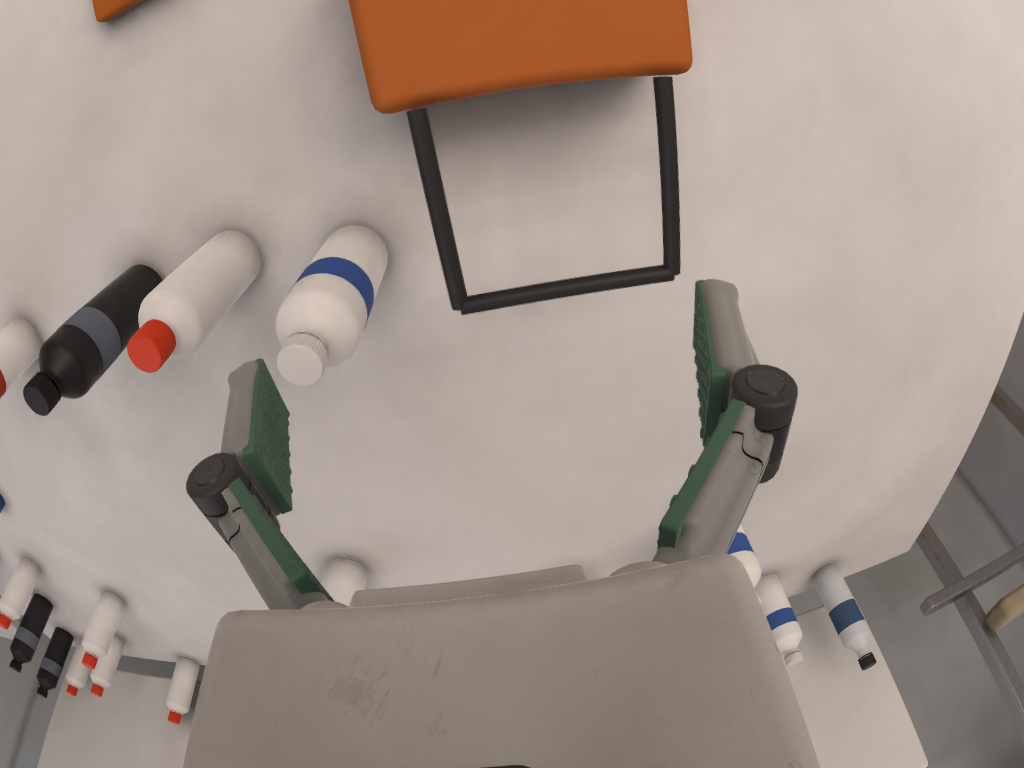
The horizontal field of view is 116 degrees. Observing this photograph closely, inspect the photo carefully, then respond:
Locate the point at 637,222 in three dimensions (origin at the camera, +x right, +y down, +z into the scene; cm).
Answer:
(10.6, -13.6, 40.4)

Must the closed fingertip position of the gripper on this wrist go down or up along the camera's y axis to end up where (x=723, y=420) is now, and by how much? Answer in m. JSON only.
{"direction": "down", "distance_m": 0.019}

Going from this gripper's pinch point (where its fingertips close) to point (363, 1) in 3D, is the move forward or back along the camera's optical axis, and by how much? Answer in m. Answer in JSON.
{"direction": "forward", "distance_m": 0.062}

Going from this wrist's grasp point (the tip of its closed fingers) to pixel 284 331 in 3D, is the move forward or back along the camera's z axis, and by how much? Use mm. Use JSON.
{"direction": "forward", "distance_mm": 126}

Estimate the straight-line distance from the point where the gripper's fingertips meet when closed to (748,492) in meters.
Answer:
0.094

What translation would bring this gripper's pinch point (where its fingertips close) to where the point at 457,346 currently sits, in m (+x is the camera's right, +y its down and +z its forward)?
(-0.039, -0.023, 0.305)

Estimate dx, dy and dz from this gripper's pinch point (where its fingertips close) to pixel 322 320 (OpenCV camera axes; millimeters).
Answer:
(-100, -26, 122)

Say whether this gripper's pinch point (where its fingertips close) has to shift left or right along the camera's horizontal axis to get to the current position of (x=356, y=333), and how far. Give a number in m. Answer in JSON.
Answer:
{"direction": "left", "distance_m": 0.084}

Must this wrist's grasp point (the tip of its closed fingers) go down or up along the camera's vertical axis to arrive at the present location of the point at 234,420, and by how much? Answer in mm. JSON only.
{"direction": "down", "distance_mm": 21}

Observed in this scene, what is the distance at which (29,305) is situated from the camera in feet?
1.242

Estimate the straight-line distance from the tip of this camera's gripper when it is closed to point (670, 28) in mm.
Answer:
240

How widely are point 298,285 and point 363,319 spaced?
4.7cm

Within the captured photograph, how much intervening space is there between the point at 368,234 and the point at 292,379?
159 mm

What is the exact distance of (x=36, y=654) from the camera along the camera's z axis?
57.17 inches

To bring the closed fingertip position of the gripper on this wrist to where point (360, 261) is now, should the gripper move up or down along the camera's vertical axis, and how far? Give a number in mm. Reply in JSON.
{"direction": "up", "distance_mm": 74}

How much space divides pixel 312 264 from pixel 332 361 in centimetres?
7.4

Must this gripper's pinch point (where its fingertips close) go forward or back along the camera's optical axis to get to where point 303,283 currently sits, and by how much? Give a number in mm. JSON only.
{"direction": "forward", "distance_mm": 134}

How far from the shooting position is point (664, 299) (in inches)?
17.68

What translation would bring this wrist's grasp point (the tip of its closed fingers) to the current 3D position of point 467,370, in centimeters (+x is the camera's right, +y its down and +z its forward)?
(-3.1, -0.2, 32.1)

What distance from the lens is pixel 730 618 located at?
0.051 m
